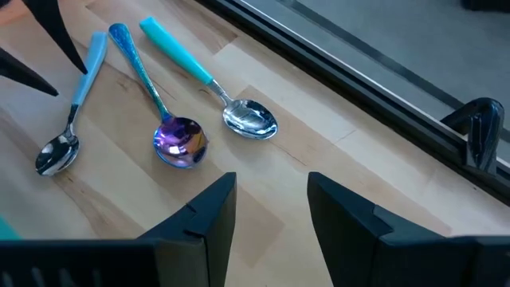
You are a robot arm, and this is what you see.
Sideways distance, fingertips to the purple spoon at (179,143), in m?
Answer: 0.070 m left
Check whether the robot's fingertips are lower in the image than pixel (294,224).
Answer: no
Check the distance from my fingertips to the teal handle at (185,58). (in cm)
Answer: ~20.4 cm
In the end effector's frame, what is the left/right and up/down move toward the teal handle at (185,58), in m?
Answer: 0.081 m left; 0.043 m up
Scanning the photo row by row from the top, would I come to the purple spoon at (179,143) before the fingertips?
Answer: yes
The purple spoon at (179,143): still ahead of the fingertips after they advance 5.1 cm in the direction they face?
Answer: yes
